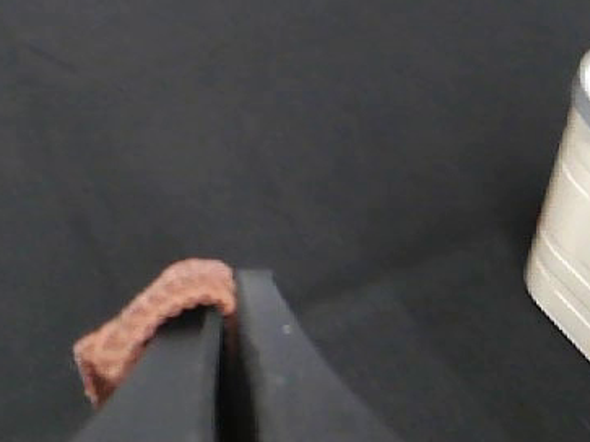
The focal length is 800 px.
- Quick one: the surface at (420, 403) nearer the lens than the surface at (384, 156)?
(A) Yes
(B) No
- A
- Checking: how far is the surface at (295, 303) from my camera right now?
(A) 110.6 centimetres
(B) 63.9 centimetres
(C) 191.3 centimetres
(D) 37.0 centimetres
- B
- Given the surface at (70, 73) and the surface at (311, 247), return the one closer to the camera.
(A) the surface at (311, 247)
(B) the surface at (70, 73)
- A
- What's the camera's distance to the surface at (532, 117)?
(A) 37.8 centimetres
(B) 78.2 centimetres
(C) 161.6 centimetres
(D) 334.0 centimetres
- B
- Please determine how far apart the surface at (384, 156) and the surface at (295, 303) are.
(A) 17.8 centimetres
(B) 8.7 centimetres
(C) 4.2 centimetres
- A
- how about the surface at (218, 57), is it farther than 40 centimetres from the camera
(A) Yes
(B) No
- A
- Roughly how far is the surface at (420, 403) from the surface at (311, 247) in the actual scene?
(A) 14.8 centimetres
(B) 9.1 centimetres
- A
